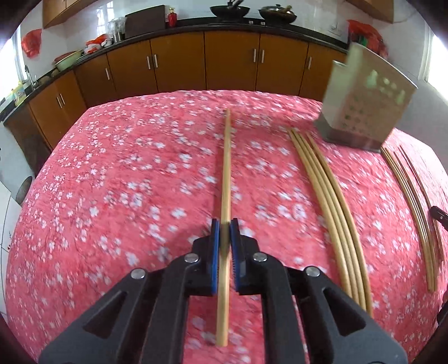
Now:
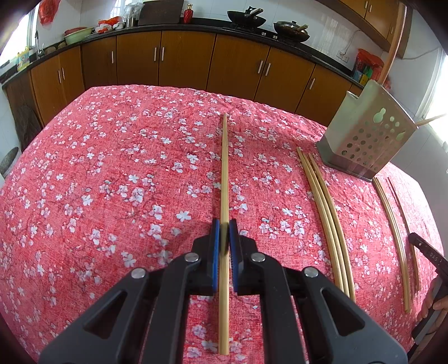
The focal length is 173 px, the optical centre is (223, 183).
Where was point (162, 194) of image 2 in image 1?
[159, 196]
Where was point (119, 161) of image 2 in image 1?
[119, 172]
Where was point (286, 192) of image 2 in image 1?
[283, 175]
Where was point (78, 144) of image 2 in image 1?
[82, 163]
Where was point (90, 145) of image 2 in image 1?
[92, 162]
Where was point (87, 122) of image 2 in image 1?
[88, 142]
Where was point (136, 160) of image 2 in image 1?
[134, 168]
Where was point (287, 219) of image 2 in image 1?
[285, 203]
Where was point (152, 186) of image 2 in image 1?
[149, 190]
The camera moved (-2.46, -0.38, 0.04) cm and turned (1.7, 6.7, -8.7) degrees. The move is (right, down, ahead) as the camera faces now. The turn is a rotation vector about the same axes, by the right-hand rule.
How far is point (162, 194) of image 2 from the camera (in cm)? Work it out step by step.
In image 1: (159, 196)
Lens distortion: small
With the camera's turn undone = (159, 196) rotated by (-1.7, -6.7, 8.7) degrees = (133, 190)
Disparity in x = 133 - 162 = -29 px
Pixels from centre = 133 - 223 = -90 px
Depth = (focal length · move right - pixels from centre · move ahead) / disparity = (173 · (-2.46) - (-90) · 0.04) / (-29) = (-425.58 - (-3.6)) / (-29) = -421.98 / (-29) = 14.6 cm
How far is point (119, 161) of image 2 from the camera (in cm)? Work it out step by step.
In image 1: (119, 172)
Lens distortion: too large to triangulate
Depth ≈ 14.9 cm
